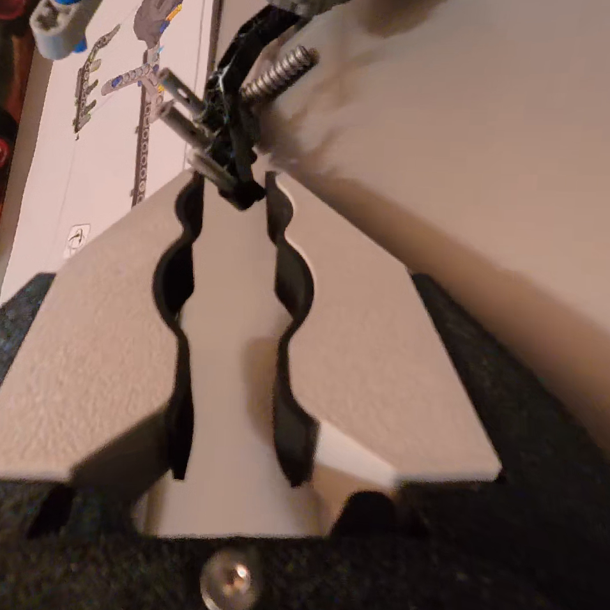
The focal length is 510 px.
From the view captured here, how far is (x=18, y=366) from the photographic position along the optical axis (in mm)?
74

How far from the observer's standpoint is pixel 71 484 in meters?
0.063

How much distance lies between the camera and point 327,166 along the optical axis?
14.8 centimetres

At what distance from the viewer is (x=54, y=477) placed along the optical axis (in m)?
0.063

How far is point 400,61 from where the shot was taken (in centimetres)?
13.8

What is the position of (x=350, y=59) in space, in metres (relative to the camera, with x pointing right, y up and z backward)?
(0.013, 0.074, -0.147)

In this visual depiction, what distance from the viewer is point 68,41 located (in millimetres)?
94

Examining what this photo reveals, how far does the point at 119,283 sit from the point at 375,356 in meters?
0.046

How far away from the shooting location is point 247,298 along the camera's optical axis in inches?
6.26

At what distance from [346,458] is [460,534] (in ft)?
0.049

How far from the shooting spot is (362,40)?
146 millimetres

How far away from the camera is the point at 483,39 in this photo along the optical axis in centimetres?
12.6

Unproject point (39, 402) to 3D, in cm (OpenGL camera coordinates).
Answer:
(-3.7, -1.3, -7.1)

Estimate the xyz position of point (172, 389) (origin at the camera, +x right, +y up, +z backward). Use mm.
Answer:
(-19, -11, -74)
